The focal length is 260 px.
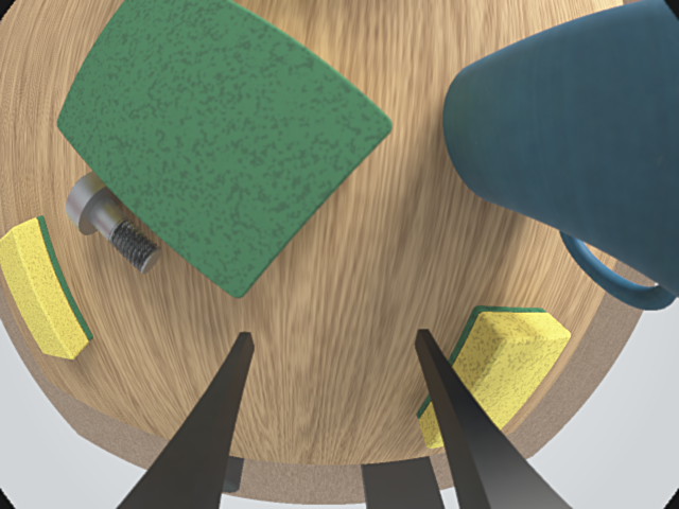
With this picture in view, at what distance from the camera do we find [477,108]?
0.069 metres

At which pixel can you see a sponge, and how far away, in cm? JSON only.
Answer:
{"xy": [216, 130], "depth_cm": 5.8}

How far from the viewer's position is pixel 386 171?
10.4cm

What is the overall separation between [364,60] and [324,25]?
0.024 m

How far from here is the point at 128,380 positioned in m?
0.148

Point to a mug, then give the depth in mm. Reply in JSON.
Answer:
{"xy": [563, 148], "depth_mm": 39}

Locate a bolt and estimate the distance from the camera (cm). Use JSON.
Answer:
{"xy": [109, 222], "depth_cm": 8.1}

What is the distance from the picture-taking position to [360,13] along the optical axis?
0.076 meters

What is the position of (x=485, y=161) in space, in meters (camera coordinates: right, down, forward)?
(0.052, -0.033, 0.077)

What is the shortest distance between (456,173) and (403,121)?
34 mm

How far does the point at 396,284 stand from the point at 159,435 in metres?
0.301

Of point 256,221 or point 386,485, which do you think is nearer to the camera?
point 256,221

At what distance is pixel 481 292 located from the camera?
0.131 metres

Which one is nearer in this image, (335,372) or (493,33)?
(493,33)

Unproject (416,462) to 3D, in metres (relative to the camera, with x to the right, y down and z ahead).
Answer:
(0.613, 1.661, 1.502)

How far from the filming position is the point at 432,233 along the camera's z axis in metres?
0.116

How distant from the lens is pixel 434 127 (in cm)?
9.8

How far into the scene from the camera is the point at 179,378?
145 millimetres

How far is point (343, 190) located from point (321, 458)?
0.246 meters

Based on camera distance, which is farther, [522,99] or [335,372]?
[335,372]
